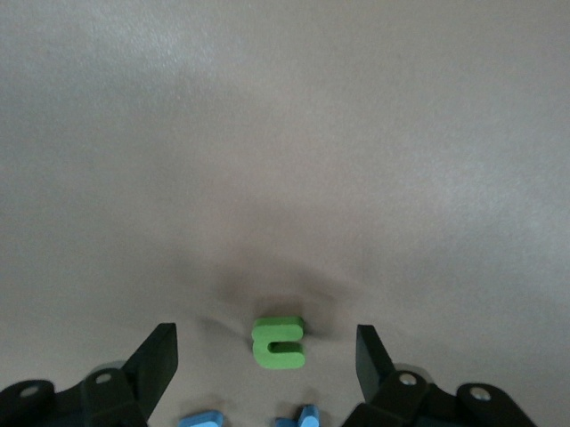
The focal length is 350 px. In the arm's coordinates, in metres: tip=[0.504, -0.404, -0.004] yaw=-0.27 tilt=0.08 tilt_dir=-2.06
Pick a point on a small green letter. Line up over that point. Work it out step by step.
Small green letter: at (278, 342)
Going straight down, the gripper lands at: (266, 347)
Gap right in the image ≈ 0.005 m
Gap up in the image ≈ 0.000 m
Image right, in the arm's axes = (cos(yaw), sin(yaw)) = (cos(-0.27), sin(-0.27)) = (0.964, -0.267)
Image up, in the arm's axes = (-sin(yaw), cos(yaw)) = (0.267, 0.964)
Move = gap right × image right + gap up × image up = 0.005 × (0.964, -0.267) + 0.000 × (0.267, 0.964) = (0.005, -0.001) m
Goal = tip + move = (0.504, -0.404) + (0.005, -0.001) = (0.509, -0.405) m
Distance to move = √(0.005² + (-0.001)²) = 0.005 m
Already lined up (within 0.02 m)? 0.005 < 0.02, so yes
